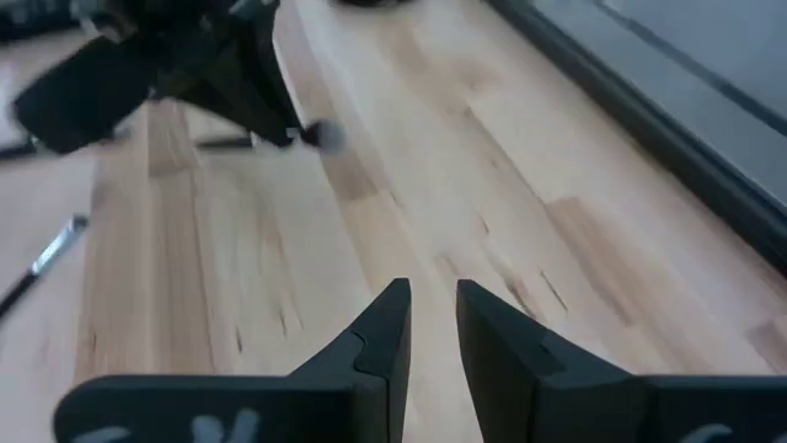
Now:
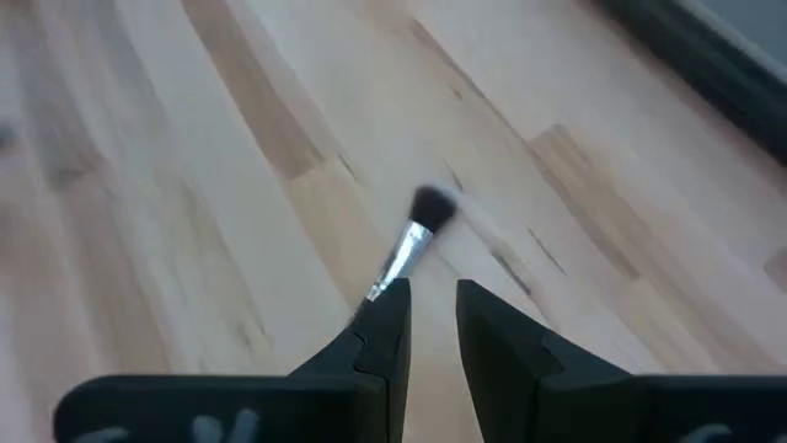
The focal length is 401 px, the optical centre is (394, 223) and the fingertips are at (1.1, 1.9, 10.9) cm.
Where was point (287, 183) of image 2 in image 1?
[344, 204]
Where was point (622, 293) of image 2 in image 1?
[616, 335]
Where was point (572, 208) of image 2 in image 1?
[579, 261]
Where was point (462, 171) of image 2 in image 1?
[489, 219]
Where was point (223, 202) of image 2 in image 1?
[288, 209]
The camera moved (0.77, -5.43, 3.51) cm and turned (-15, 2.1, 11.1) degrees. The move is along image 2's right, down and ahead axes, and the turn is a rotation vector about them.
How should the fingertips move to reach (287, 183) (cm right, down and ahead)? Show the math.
Match in image 1: (344, 204)
Lens distortion: small
Without the rotation = (344, 204) rotated by (15, -2.1, -11.1) degrees = (313, 107)
Parallax in y = 107 - 183 = -76 px
Pixels from centre = 107 - 223 = -116 px
Depth = (focal length × move down - pixels from centre × move ahead) / parallax = (401 × (-5.43) - (-116) × 3.51) / (-76) = (-2177.43 - (-407.16)) / (-76) = -1770.27 / (-76) = 23.3 cm
Right of the camera = (x - centre x) × depth / focal length = (287 - 394) × 23.3 / 401 = -6.2 cm
Down from the camera = (y - centre y) × depth / focal length = (183 - 223) × 23.3 / 401 = -2.3 cm
From the fingertips = (right, down, depth) - fingertips = (-6.2, -2.3, 23.3) - (1.1, 1.9, 10.9) = (-7.3, -4.2, 12.4) cm
Would the fingertips close on that exact spot? no
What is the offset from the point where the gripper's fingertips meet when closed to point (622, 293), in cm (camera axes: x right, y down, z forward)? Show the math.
Match in image 1: (616, 335)
Lens distortion: small
Without the rotation = (616, 335) rotated by (15, -2.1, -11.1) degrees = (599, 186)
Parallax in y = 186 - 293 = -107 px
Pixels from centre = 186 - 223 = -37 px
Depth = (focal length × move down - pixels from centre × move ahead) / parallax = (401 × (-5.43) - (-37) × 3.51) / (-107) = (-2177.43 - (-129.87)) / (-107) = -2047.56 / (-107) = 19.1 cm
Right of the camera ≈ 11.0 cm
Down from the camera ≈ 3.4 cm
From the fingertips = (right, down, depth) - fingertips = (11.0, 3.4, 19.1) - (1.1, 1.9, 10.9) = (9.9, 1.5, 8.2) cm
Would the fingertips close on that exact spot? no
